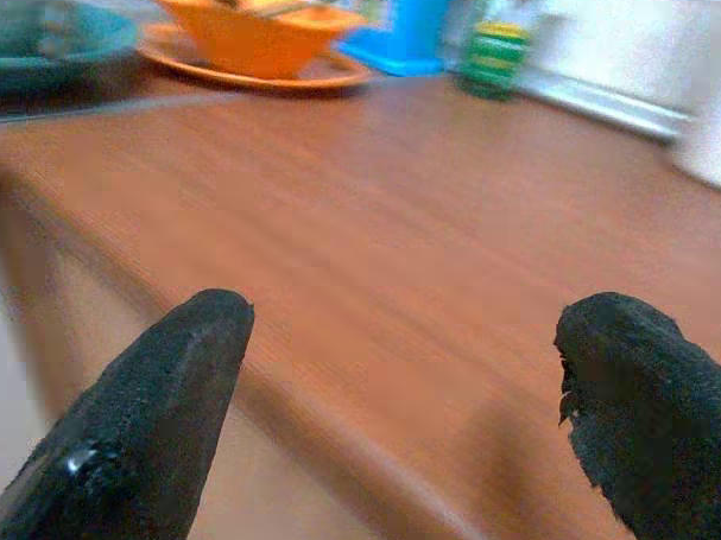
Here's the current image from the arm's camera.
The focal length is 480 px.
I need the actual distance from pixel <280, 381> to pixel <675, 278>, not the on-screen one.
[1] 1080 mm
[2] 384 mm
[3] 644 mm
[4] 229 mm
4

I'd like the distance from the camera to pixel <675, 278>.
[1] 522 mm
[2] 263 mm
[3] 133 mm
2

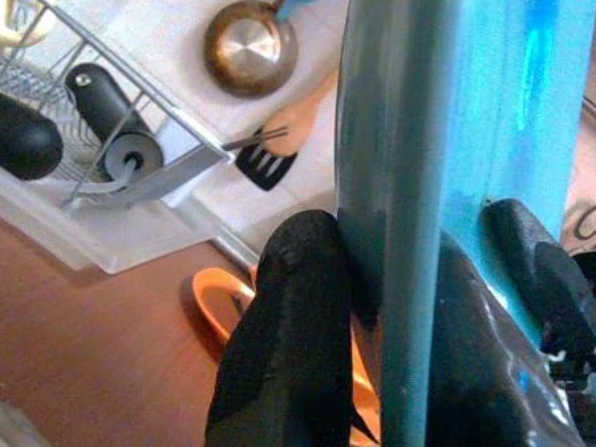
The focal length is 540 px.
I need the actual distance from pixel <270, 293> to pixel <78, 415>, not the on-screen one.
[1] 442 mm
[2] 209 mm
2

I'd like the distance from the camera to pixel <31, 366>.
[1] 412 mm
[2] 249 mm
2

